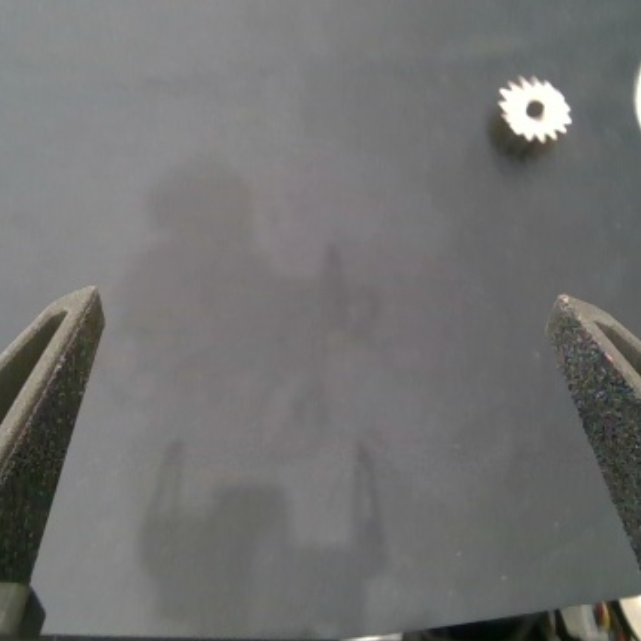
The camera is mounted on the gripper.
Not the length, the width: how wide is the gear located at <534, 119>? Approx. 4.1 cm.
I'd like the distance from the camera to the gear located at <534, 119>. Approx. 36.5 cm.
